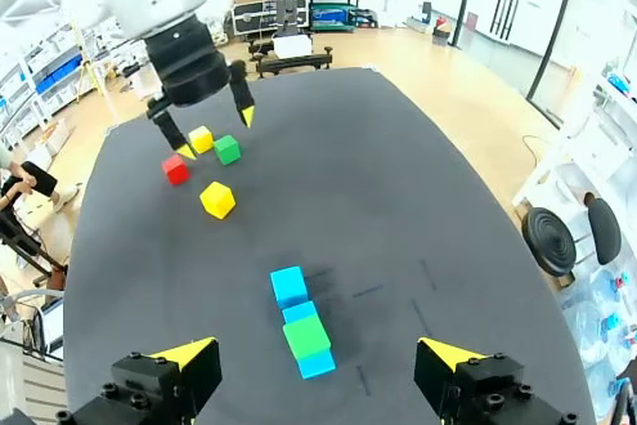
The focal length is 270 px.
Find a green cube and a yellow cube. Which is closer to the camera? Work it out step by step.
Green cube: pixel (306, 334), depth ~ 20.5 cm
Yellow cube: pixel (218, 198), depth ~ 30.8 cm
Depths: 20.5 < 30.8
Answer: green cube
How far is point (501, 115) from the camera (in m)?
1.92
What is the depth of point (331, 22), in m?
2.69
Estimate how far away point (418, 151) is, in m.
0.41
